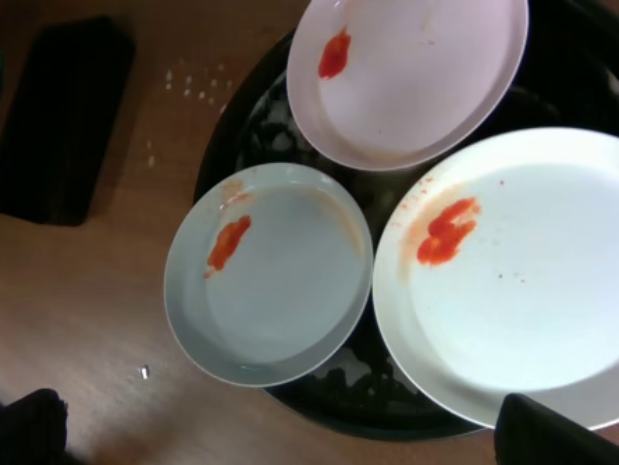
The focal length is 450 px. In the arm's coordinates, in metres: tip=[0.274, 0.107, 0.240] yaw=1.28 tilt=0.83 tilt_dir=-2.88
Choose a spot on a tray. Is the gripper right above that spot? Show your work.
Tray: pixel (590, 84)
Going straight down, the gripper lands at: (459, 383)
Error right in the image ≈ 0.097 m
Error up in the image ≈ 0.192 m
Image right, in the arm's axes = (cos(yaw), sin(yaw)) = (cos(1.28), sin(1.28)) = (0.287, 0.958)
Image up, in the arm's axes = (-sin(yaw), cos(yaw)) = (-0.958, 0.287)
Move = error right × image right + error up × image up = 0.097 × (0.287, 0.958) + 0.192 × (-0.958, 0.287) = (-0.156, 0.148) m
Goal = tip + move = (0.274, 0.107) + (-0.156, 0.148) = (0.118, 0.255) m
Length of the move = √((-0.156)² + 0.148²) = 0.215 m
Lined up (within 0.02 m)? 0.215 ≥ 0.02, so no
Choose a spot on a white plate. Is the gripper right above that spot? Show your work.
White plate: pixel (264, 313)
Going straight down, the gripper lands at: (459, 383)
Error right in the image ≈ -0.153 m
Error up in the image ≈ 0.053 m
Image right, in the arm's axes = (cos(yaw), sin(yaw)) = (cos(1.28), sin(1.28)) = (0.287, 0.958)
Image up, in the arm's axes = (-sin(yaw), cos(yaw)) = (-0.958, 0.287)
Move = error right × image right + error up × image up = -0.153 × (0.287, 0.958) + 0.053 × (-0.958, 0.287) = (-0.095, -0.131) m
Goal = tip + move = (0.274, 0.107) + (-0.095, -0.131) = (0.179, -0.024) m
Length of the move = √((-0.095)² + (-0.131)²) = 0.162 m
Lined up (within 0.02 m)? 0.162 ≥ 0.02, so no
